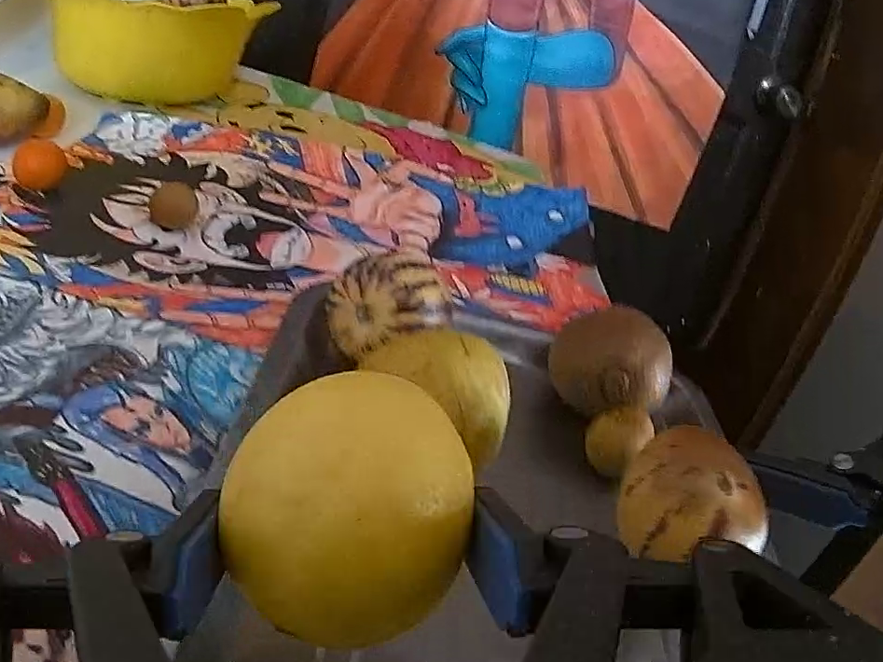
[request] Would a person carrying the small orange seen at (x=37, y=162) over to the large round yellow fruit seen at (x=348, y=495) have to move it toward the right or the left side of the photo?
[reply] right
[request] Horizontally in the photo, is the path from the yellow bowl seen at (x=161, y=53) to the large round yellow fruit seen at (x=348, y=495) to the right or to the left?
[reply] right
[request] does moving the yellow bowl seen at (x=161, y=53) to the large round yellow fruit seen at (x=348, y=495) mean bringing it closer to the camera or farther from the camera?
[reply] closer
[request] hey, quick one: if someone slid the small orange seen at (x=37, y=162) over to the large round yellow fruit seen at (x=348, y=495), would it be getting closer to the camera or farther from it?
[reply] closer
